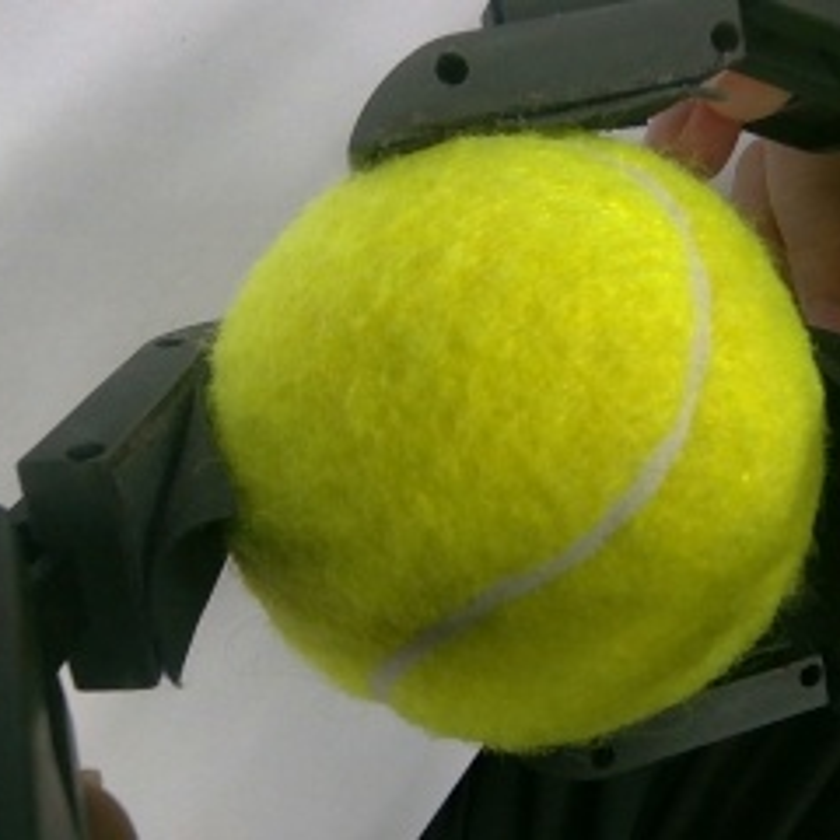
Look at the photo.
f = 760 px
The ball at [512, 435] measures 6.2 centimetres across.
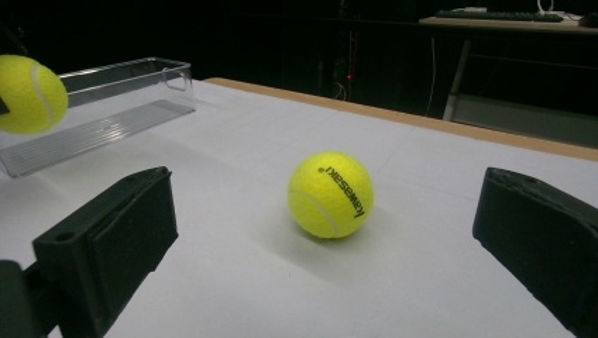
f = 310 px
The free ball at [329, 195] measures 6.1 centimetres across.
